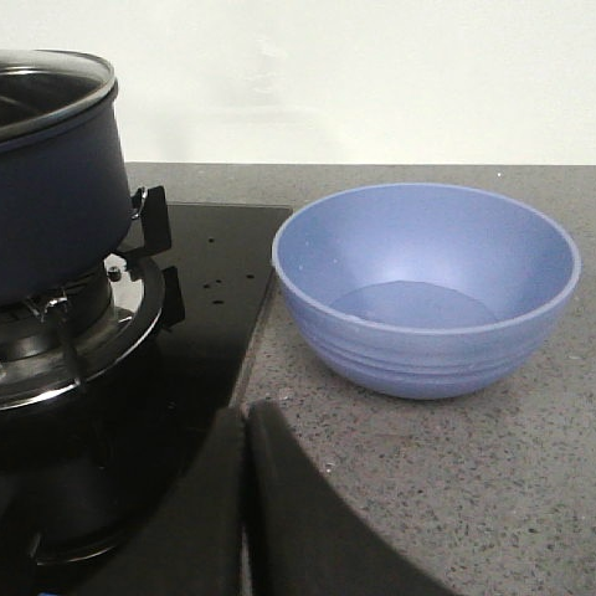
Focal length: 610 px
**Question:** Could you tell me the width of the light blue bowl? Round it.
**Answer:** 0.13 m

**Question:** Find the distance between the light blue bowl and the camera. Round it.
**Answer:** 0.38 m

